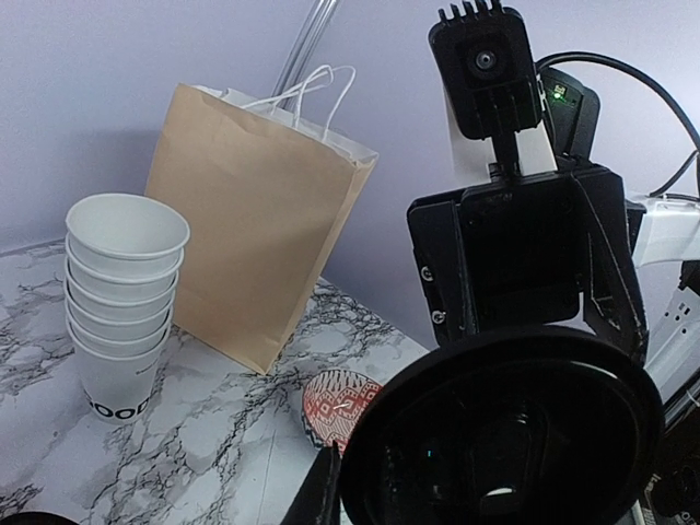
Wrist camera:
**Question:** Which of point (482,397) and point (51,113) is at the greater distance from the camera?
**Answer:** point (51,113)

**Question:** From where this photo was taken, how far away is point (246,278)? (in cm) Number only.
**Answer:** 37.2

**Question:** Between point (482,397) and point (347,396), how far is it? (in cm) Number only.
**Answer:** 34.5

**Question:** Estimate the distance that separates point (470,424) and point (246,278). (in cm) Number only.
**Answer:** 31.8

**Question:** At what distance from the camera does point (443,378) appear? (in cm) Number only.
**Answer:** 8.4

**Question:** Of point (347,396) and point (470,424), is the latter farther from the camera?
**Answer:** no

**Question:** How much distance separates the camera from point (298,280)? (in cm) Number only.
**Answer:** 36.3

**Question:** Point (298,280) is how far from point (443,378)? (in cm) Number only.
**Answer:** 29.1

